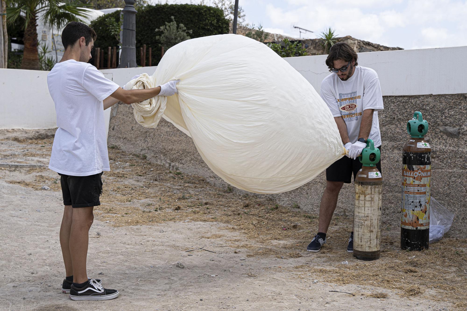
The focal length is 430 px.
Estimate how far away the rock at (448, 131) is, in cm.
414.1
